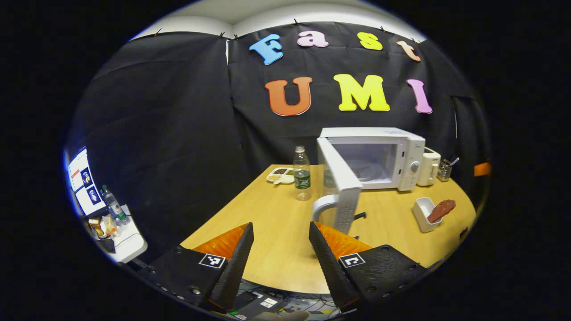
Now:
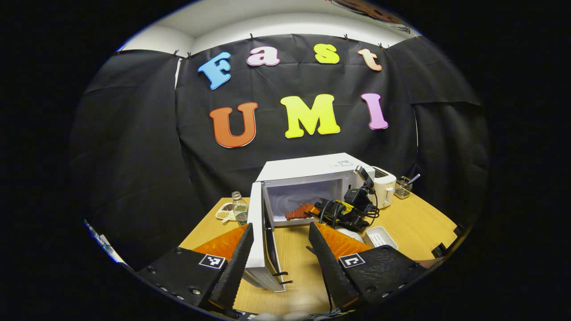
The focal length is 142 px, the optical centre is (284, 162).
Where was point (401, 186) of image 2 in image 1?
[443, 168]
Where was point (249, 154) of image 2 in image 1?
[302, 123]
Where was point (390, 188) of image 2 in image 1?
[435, 164]
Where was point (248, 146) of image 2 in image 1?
[303, 115]
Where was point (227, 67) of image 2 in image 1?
[279, 46]
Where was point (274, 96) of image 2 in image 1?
[327, 72]
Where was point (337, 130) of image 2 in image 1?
[387, 108]
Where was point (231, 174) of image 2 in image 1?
[284, 141]
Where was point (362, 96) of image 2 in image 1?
[407, 81]
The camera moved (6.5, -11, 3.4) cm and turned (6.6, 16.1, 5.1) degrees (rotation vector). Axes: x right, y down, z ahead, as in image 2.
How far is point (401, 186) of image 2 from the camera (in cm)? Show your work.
Same point in image 1: (443, 168)
Lens distortion: too large to triangulate
Estimated depth ≈ 53.7 cm
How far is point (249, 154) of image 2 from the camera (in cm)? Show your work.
Same point in image 1: (302, 123)
Lens distortion: too large to triangulate
Estimated depth ≈ 79.8 cm
